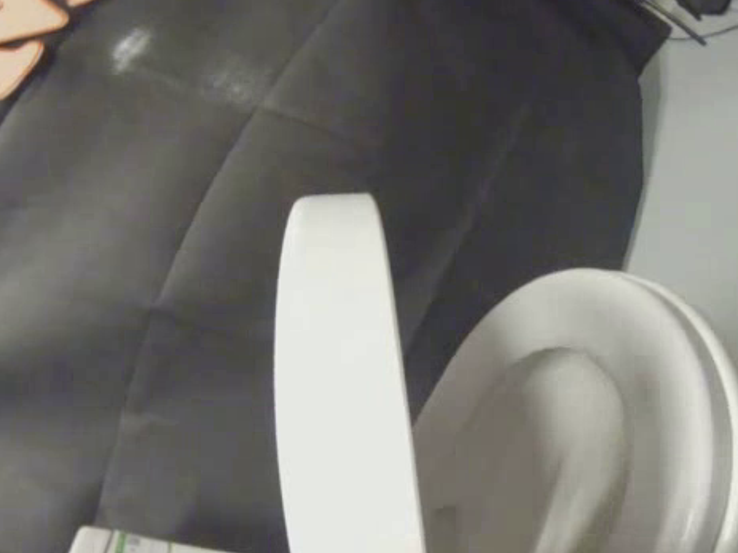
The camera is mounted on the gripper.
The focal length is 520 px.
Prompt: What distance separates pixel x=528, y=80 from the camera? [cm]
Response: 76.5

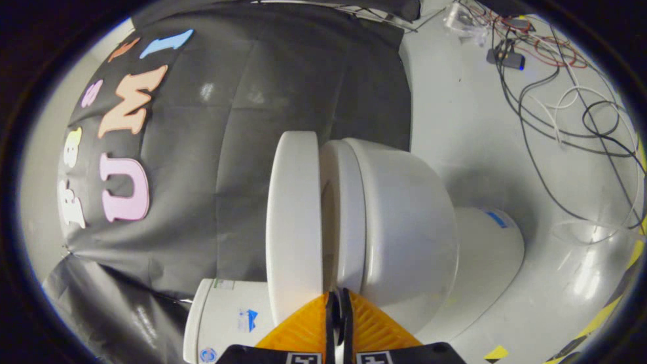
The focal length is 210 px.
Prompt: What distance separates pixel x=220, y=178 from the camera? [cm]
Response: 65.8

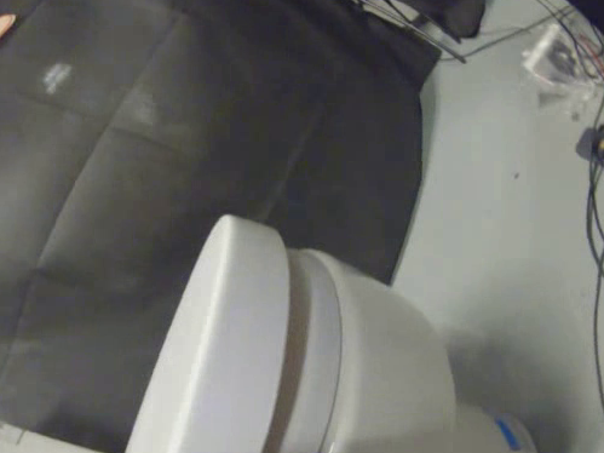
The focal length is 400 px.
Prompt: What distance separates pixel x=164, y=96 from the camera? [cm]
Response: 67.5

